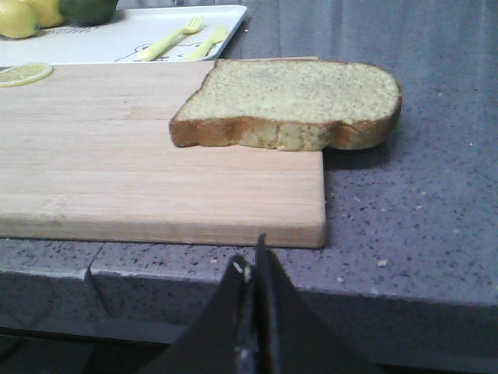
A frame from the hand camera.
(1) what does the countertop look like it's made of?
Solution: It looks like speckled grey stone, probably granite.
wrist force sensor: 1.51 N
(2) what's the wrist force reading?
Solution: The wrist force sensor reads 1.51 N.
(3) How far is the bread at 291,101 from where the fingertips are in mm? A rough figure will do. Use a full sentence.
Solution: Distance from the claw tips to the bread at 291,101 is estimated at 161 millimeters.
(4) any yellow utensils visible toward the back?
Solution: Yes, there are yellow utensils on the white tray at the back.
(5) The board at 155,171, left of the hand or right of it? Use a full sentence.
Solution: The lateral correction needed for the board at 155,171 is to the left.
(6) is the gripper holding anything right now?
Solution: No, it doesn't appear to be holding anything.
